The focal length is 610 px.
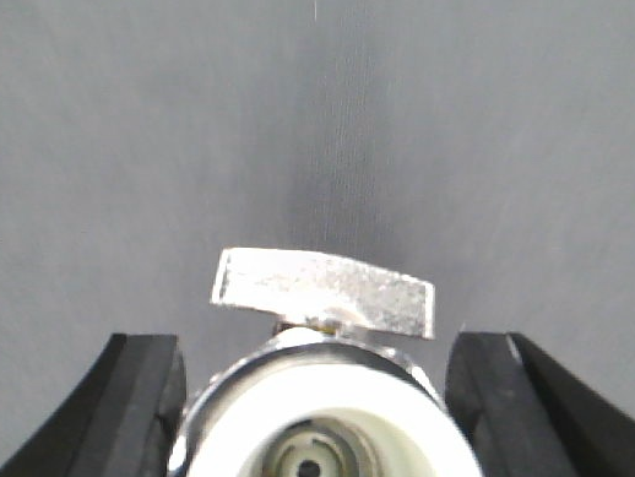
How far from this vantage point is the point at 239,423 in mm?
90

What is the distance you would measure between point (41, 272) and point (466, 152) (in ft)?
0.917

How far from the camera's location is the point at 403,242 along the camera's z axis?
1.265ft

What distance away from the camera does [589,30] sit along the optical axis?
42.8 cm

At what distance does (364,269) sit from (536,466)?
0.051 m

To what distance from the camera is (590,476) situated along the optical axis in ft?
0.256

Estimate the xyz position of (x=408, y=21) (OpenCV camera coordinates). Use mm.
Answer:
(62, -148, 409)

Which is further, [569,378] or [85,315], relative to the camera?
[85,315]

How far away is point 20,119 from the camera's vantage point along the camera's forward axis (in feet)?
1.307

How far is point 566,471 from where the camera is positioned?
82 mm

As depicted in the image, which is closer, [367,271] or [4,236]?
[367,271]

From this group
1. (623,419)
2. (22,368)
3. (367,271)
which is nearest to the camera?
(623,419)

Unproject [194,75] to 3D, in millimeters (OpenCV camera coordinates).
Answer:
(-86, -114, 418)

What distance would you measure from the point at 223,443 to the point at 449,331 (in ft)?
0.963

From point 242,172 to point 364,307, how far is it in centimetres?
28.8

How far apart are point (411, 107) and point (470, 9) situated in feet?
0.274

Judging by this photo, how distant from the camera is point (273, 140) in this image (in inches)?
15.69

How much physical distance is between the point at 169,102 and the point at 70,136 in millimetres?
68

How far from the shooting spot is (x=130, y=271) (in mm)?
371

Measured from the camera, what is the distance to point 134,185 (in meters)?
0.388

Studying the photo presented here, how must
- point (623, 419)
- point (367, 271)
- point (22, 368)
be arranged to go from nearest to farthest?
point (623, 419) < point (367, 271) < point (22, 368)

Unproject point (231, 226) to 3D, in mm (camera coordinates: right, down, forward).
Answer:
(-55, -8, 384)

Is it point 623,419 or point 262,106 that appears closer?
point 623,419
